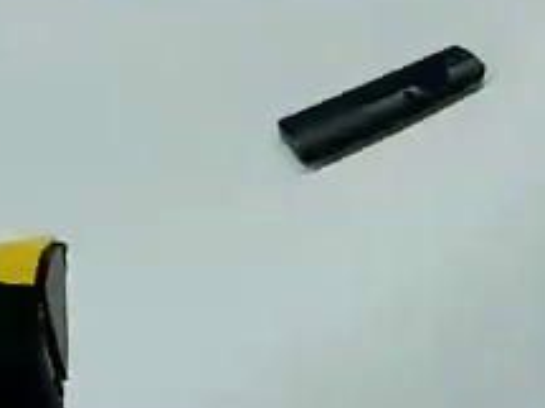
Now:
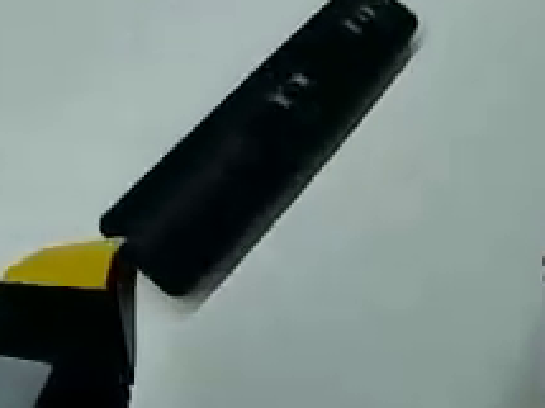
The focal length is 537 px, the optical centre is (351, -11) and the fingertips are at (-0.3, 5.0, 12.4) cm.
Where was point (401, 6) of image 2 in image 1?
[479, 62]
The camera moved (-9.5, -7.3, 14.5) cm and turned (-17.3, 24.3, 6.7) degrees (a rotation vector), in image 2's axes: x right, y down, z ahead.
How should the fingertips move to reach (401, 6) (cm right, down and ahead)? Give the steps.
In image 1: (479, 62)
Lens distortion: small
Without the rotation = (479, 62) rotated by (17.3, -24.3, -6.7) degrees = (244, -105)
Parallax in x = 244 - 401 = -157 px
Pixels from centre = 244 - 351 = -107 px
Depth = (focal length * move right - pixels from centre * move ahead) / parallax = (537 * (-9.5) - (-107) * 14.5) / (-157) = (-5101.5 - (-1551.5)) / (-157) = -3550 / (-157) = 22.6 cm
Right of the camera = (x - centre x) * depth / focal length = (401 - 351) * 22.6 / 537 = 2.1 cm
Down from the camera = (y - centre y) * depth / focal length = (6 - (-11)) * 22.6 / 537 = 0.7 cm
From the fingertips = (right, down, depth) - fingertips = (2.1, 0.7, 22.6) - (-0.3, 5.0, 12.4) = (2.4, -4.3, 10.2) cm
Between the fingers? no
